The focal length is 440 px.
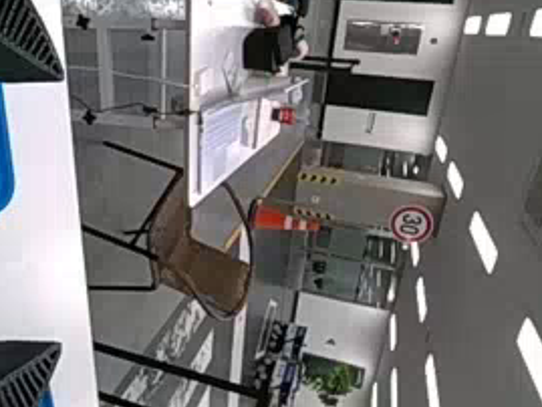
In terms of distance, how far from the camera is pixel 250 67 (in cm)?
149.3

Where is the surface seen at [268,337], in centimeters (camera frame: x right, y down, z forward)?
(-5.9, 267.7, 869.2)

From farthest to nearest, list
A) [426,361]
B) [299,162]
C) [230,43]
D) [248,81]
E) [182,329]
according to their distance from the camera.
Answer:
[299,162]
[426,361]
[182,329]
[248,81]
[230,43]

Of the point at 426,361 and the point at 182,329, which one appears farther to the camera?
the point at 426,361

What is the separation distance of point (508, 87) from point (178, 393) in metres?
5.091

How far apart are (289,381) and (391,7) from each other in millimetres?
7330

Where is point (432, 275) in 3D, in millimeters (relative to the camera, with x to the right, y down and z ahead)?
(2684, 1210, 7635)

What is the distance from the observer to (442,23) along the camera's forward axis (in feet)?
27.862

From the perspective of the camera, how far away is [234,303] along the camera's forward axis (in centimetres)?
194.6

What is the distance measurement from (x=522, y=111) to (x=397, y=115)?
178.05 inches

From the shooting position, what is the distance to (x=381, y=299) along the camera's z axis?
965.2 cm

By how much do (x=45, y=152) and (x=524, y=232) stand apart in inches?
180.48

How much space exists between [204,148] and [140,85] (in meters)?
1.182

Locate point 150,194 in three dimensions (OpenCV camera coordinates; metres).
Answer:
(-0.709, -0.054, 2.492)

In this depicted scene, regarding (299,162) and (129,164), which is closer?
(129,164)

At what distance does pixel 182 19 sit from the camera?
2.547 m

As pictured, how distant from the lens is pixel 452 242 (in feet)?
22.060

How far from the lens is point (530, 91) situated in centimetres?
481.0

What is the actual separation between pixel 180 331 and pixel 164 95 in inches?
77.68

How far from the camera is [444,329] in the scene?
6.218 m

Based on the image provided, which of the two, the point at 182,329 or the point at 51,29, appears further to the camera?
the point at 182,329

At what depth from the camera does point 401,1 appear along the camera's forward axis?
8.476 m

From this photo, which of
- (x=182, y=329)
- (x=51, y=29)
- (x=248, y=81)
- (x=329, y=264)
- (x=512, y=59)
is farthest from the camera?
(x=329, y=264)
